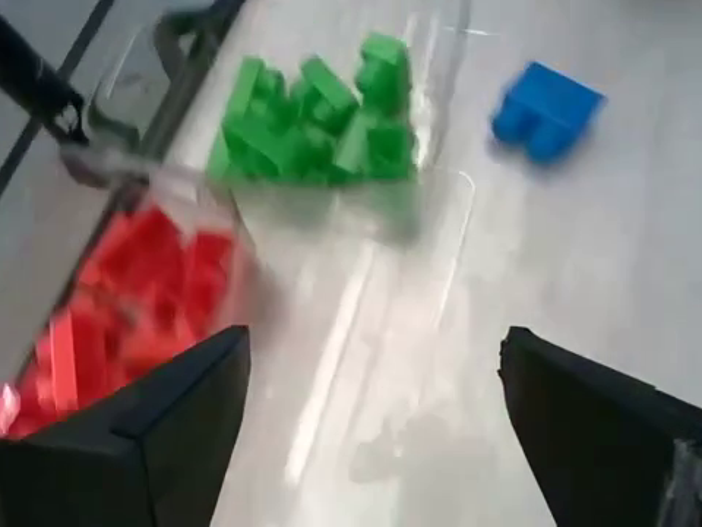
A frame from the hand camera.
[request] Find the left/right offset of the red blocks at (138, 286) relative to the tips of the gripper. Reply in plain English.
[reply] About 5.8 in to the left, I think.
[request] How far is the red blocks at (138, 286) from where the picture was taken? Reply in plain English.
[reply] It's roughly 14.2 in from the lens.
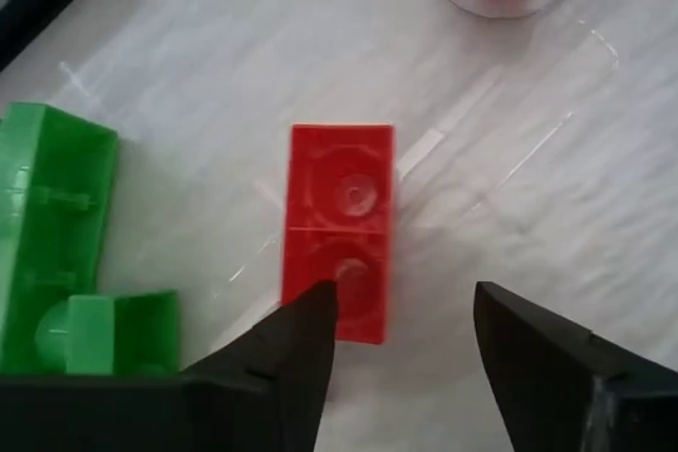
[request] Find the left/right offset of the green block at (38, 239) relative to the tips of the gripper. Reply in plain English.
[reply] About 4.9 in to the left, I think.
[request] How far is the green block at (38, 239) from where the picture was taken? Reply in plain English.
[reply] It's roughly 5.7 in from the lens.
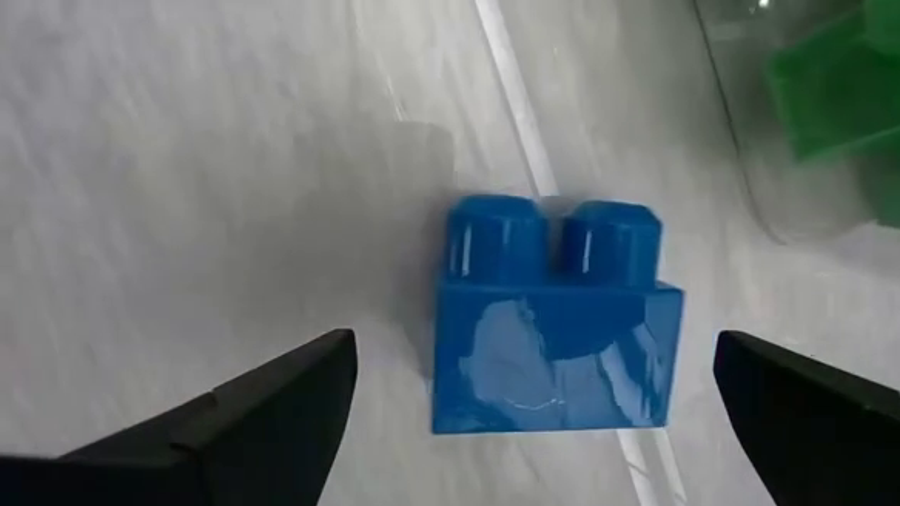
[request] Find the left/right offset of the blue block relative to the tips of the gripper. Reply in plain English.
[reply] About 0.3 in to the right, I think.
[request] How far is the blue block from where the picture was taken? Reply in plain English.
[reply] It's roughly 5.2 in from the lens.
